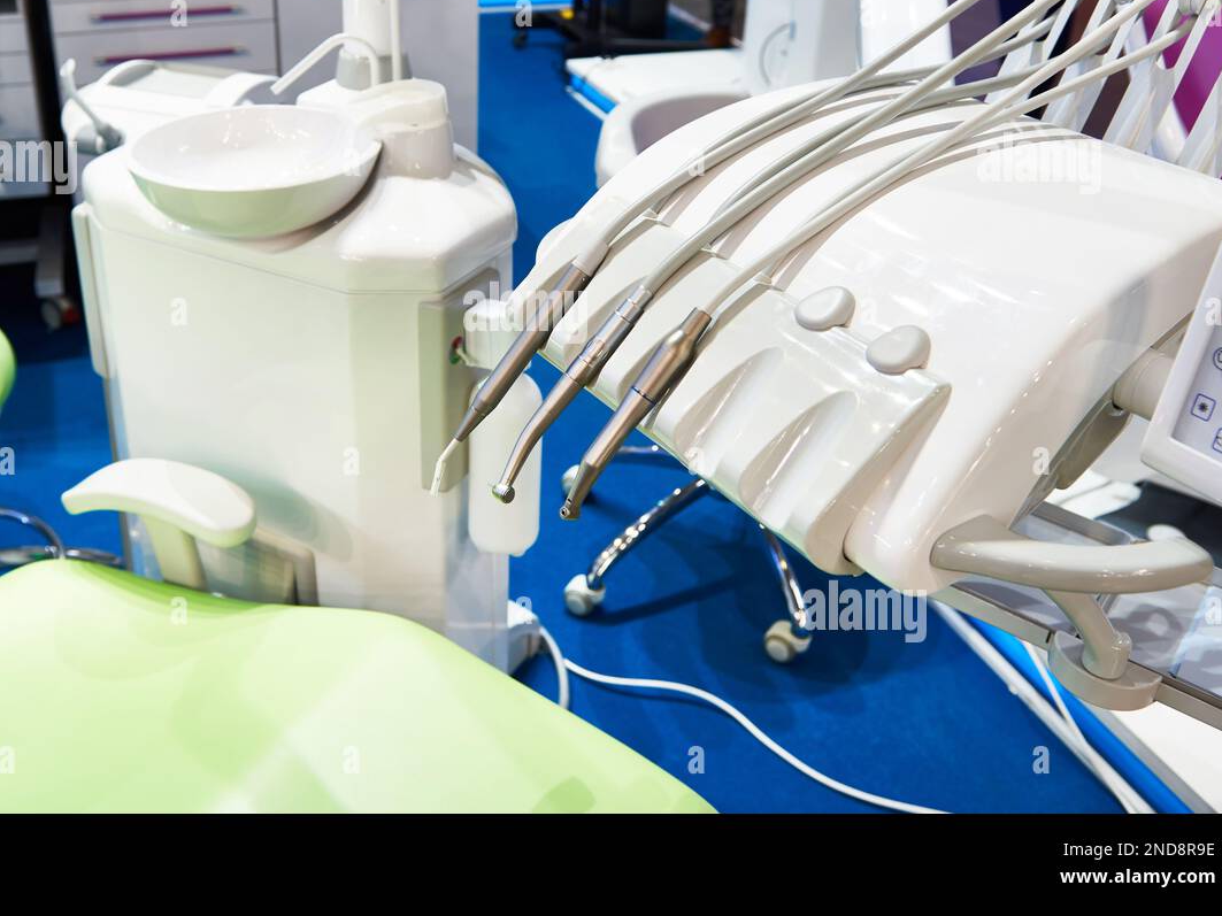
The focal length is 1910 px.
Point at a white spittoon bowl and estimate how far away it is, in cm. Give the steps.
Location: (252, 168)
Opposite edges: (132, 174), (377, 155)
Span in pixels = √((377 − 132)² + (174 − 155)²) = 246 px
True span ≈ 26.0 cm
Depth = focal length × true span / span in pixels = 1910 × 26.0 / 246 = 201.9 cm
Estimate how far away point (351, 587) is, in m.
2.199
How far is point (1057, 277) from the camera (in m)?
1.371
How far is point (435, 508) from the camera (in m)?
2.151
